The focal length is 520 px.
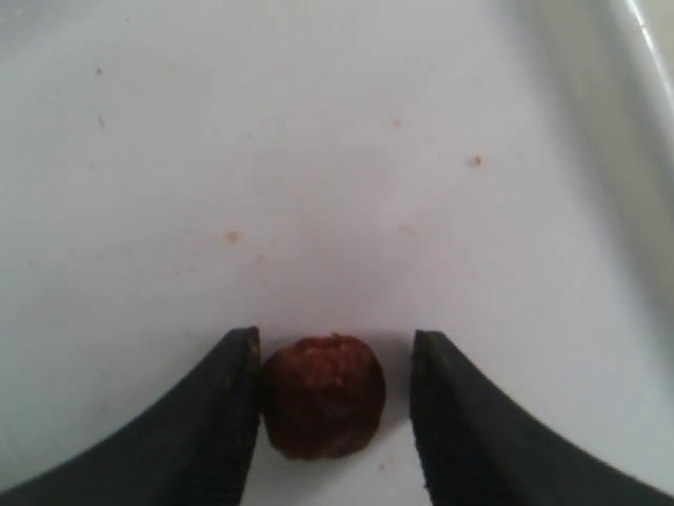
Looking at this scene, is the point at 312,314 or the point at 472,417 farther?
the point at 312,314

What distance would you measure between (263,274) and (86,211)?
0.04m

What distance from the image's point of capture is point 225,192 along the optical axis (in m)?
0.12

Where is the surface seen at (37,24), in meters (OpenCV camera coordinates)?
(-0.068, -0.047, 0.119)

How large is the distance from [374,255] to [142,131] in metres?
0.06

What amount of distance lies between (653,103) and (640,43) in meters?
0.01

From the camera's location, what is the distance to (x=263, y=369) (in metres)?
0.11

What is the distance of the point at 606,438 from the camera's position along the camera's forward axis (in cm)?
13.0

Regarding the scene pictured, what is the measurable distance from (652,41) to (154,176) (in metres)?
0.12

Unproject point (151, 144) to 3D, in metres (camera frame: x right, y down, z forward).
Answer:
(-0.043, -0.020, 0.123)

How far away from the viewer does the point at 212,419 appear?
0.08 meters

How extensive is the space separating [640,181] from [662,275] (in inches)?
0.92

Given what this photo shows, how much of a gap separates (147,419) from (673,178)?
0.394 feet

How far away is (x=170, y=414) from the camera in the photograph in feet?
0.26

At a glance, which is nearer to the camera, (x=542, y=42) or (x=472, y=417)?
(x=472, y=417)

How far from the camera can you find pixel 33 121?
12.3 centimetres

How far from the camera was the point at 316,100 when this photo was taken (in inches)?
4.77

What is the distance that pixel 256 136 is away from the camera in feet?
0.40

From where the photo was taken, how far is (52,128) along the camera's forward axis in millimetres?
123

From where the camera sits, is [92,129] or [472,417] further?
[92,129]

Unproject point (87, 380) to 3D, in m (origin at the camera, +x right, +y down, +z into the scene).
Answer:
(-0.061, 0.037, 0.130)
